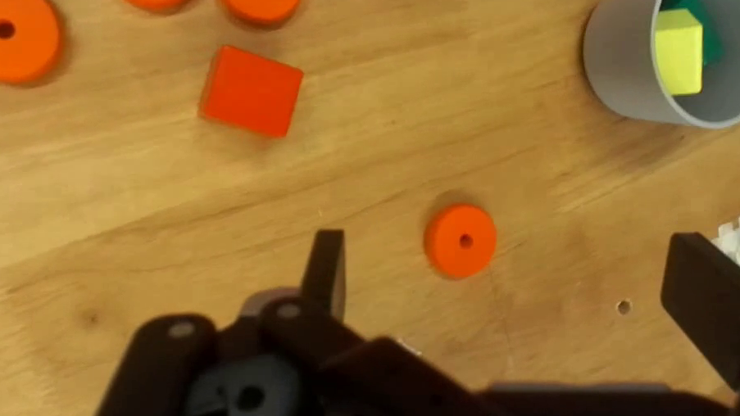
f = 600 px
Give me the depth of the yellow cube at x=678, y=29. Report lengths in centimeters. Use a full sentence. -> Seen from the camera, the yellow cube at x=678, y=29 lies at a depth of 28.4 centimeters.
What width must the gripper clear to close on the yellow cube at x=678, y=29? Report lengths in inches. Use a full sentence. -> The width across the yellow cube at x=678, y=29 works out to 0.8 inches.
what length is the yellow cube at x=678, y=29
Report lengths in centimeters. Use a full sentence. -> The object referred to as the yellow cube at x=678, y=29 is roughly 4.2 centimeters long.
